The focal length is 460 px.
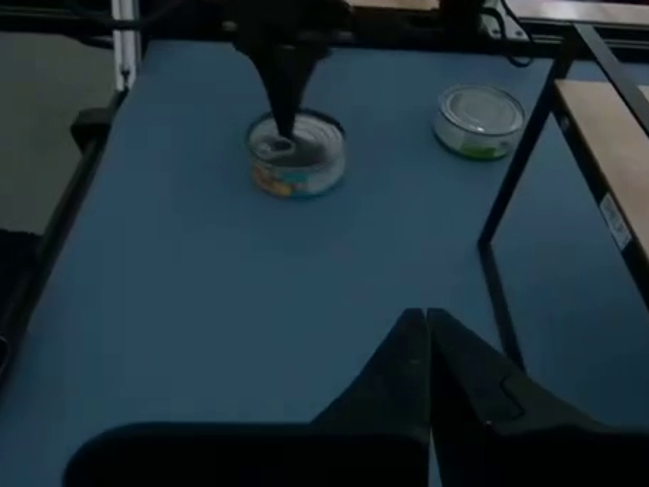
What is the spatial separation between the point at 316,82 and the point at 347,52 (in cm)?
8.0

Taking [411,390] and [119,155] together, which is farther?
[119,155]

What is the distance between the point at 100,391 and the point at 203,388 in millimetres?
60

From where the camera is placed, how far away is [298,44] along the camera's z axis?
1.179 feet

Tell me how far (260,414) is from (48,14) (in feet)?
1.778

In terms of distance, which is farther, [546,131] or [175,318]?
[546,131]

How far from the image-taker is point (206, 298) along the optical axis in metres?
0.331

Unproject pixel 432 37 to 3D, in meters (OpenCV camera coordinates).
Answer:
(0.133, -0.254, 0.557)

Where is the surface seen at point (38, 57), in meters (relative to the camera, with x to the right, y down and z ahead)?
(-0.310, -0.204, 0.540)

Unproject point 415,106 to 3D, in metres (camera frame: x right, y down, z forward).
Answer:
(0.098, -0.146, 0.485)

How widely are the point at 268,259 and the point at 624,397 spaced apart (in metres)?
0.264

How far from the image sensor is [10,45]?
55.5 centimetres

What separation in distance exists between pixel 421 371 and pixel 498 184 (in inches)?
14.70

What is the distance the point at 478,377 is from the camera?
68mm

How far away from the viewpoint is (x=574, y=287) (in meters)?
0.333

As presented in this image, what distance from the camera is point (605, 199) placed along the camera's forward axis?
19.2cm

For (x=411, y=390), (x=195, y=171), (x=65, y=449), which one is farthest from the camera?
(x=195, y=171)

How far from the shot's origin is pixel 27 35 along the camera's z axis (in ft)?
1.872

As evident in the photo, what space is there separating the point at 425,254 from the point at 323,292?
0.086 m

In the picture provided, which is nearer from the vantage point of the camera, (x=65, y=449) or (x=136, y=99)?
(x=65, y=449)

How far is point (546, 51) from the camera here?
0.554 meters

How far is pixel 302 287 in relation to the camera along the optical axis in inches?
13.24

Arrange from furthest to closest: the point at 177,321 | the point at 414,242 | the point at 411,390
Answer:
the point at 414,242
the point at 177,321
the point at 411,390
